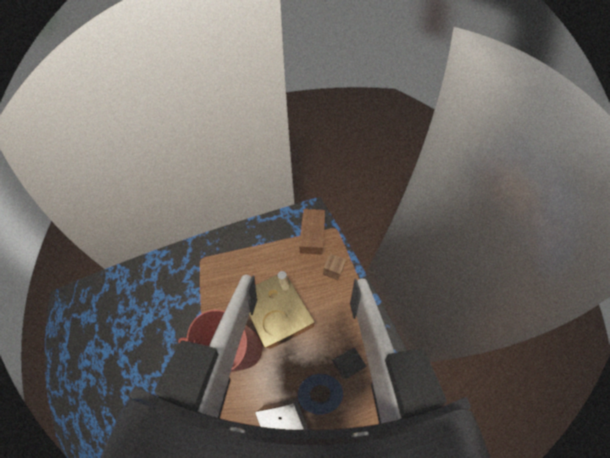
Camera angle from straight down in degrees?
37°
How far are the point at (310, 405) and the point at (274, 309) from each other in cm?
16.0 cm
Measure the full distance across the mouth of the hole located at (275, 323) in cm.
4.1 cm
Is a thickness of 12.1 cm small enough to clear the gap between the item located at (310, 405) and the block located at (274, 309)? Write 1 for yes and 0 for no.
0
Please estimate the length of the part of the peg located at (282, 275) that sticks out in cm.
4.6 cm
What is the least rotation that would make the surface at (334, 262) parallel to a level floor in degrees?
0°
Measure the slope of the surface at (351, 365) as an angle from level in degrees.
0°
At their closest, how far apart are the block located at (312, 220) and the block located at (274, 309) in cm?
6.2 cm
